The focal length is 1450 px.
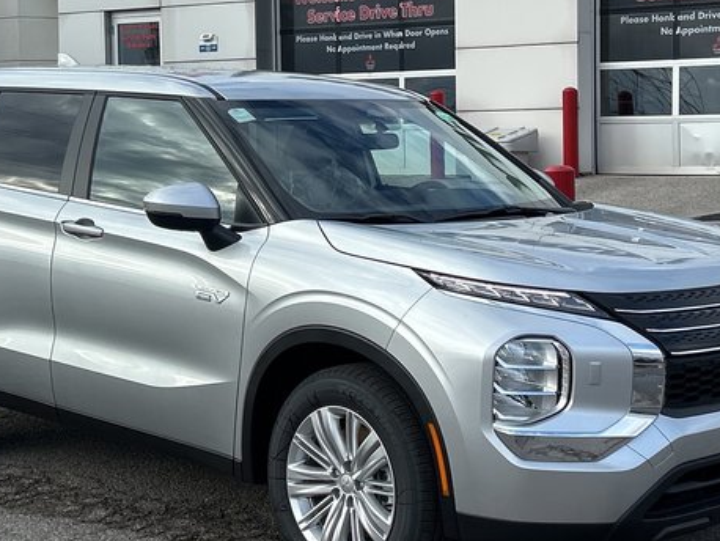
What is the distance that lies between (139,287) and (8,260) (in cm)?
85

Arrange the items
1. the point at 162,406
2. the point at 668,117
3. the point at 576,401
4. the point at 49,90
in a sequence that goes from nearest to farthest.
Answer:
the point at 576,401 → the point at 162,406 → the point at 49,90 → the point at 668,117

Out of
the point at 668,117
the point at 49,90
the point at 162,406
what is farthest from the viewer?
the point at 668,117

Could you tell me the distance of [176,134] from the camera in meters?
5.54

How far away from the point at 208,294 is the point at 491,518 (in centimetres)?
136

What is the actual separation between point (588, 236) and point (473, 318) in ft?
2.88

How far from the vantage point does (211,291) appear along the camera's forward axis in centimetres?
507

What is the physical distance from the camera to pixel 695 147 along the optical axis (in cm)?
1688

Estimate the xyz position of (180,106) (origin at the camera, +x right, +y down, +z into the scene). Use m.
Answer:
(-0.69, -0.63, 5.58)

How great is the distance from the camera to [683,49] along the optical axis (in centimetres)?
1692

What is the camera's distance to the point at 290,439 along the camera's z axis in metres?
4.84

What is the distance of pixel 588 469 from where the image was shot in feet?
13.9

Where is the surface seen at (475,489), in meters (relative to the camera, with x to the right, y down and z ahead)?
(0.34, 0.64, 4.31)

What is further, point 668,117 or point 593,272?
point 668,117

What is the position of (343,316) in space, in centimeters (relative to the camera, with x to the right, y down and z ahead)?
(-5, 15, 461)

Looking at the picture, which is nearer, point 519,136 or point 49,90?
point 49,90

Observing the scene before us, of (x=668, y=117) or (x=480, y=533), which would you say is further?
(x=668, y=117)

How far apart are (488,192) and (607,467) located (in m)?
1.68

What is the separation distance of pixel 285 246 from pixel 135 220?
0.81 metres

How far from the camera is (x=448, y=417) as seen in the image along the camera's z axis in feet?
14.2

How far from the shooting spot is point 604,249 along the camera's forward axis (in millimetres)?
4806

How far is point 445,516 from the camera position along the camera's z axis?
4398mm

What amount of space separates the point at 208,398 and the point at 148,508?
895 millimetres
